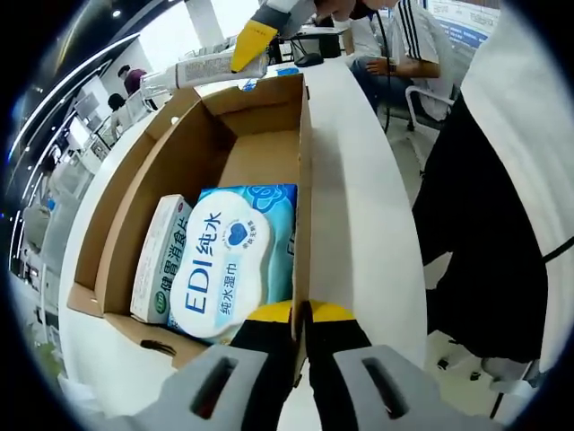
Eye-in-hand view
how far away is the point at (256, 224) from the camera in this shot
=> That's 12.8 centimeters.
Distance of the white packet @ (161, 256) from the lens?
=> The white packet @ (161, 256) sits about 12.7 centimeters away.
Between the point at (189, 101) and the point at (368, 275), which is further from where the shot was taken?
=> The point at (189, 101) is farther.
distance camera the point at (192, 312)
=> 10.5 centimeters, roughly.
